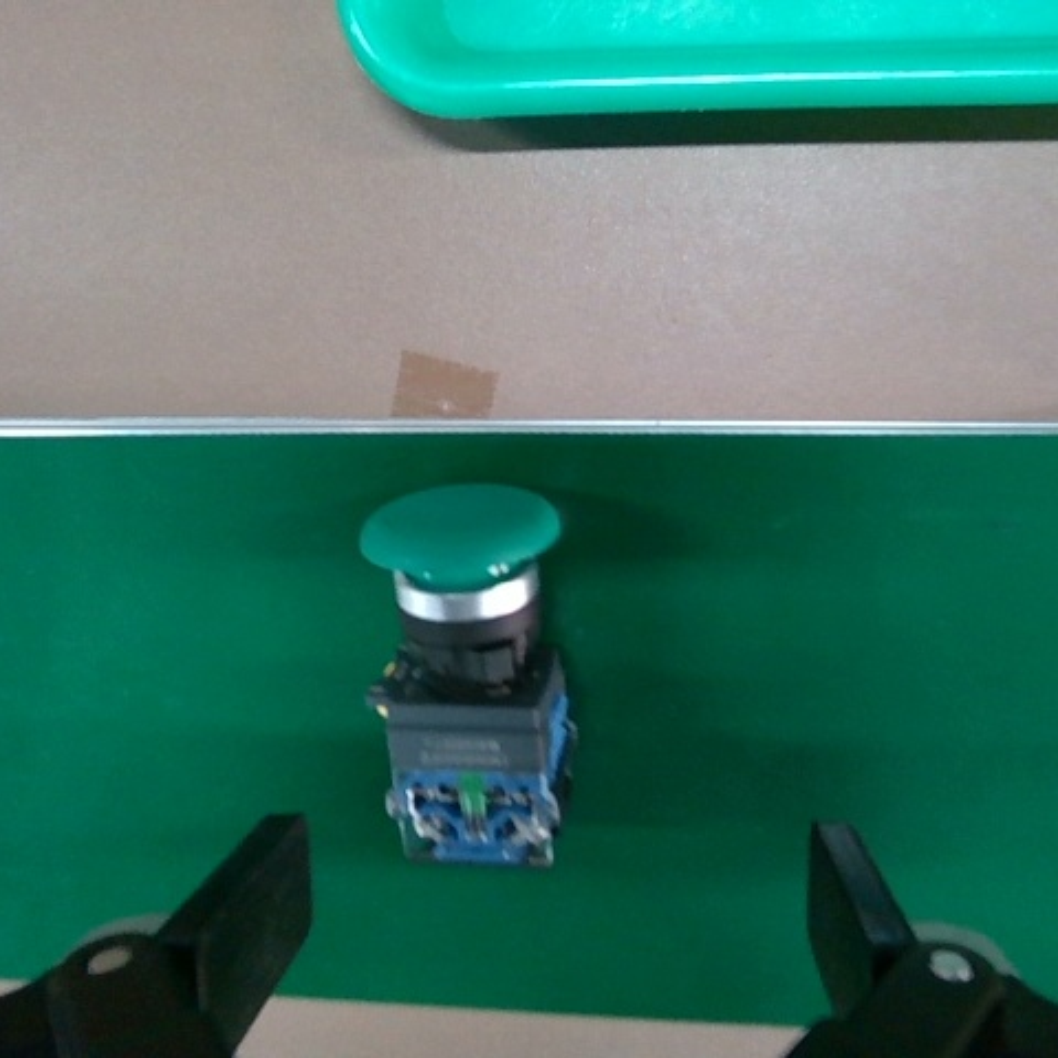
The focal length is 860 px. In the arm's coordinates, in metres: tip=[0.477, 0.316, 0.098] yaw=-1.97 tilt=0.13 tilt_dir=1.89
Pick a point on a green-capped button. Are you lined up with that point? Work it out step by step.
Green-capped button: pixel (463, 662)
Where the gripper would land: (585, 773)
Gap right in the image ≈ -0.020 m
Gap up in the image ≈ 0.033 m
Image right, in the arm's axes = (cos(yaw), sin(yaw)) = (cos(-1.97), sin(-1.97)) = (-0.389, -0.921)
Image up, in the arm's axes = (-sin(yaw), cos(yaw)) = (0.921, -0.389)
Move = gap right × image right + gap up × image up = -0.020 × (-0.389, -0.921) + 0.033 × (0.921, -0.389) = (0.038, 0.006) m
Goal = tip + move = (0.477, 0.316) + (0.038, 0.006) = (0.515, 0.322) m
Length of the move = √(0.038² + 0.006²) = 0.038 m
Lined up (within 0.02 m)? 0.038 ≥ 0.02, so no
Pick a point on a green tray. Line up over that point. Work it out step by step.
Green tray: pixel (838, 56)
Where the gripper would land: (585, 773)
Gap right in the image ≈ 0.059 m
Gap up in the image ≈ 0.165 m
Image right, in the arm's axes = (cos(yaw), sin(yaw)) = (cos(-1.97), sin(-1.97)) = (-0.389, -0.921)
Image up, in the arm's axes = (-sin(yaw), cos(yaw)) = (0.921, -0.389)
Move = gap right × image right + gap up × image up = 0.059 × (-0.389, -0.921) + 0.165 × (0.921, -0.389) = (0.129, -0.119) m
Goal = tip + move = (0.477, 0.316) + (0.129, -0.119) = (0.606, 0.197) m
Length of the move = √(0.129² + (-0.119)²) = 0.176 m
Lined up to begin with (within 0.02 m)? 0.176 ≥ 0.02, so no
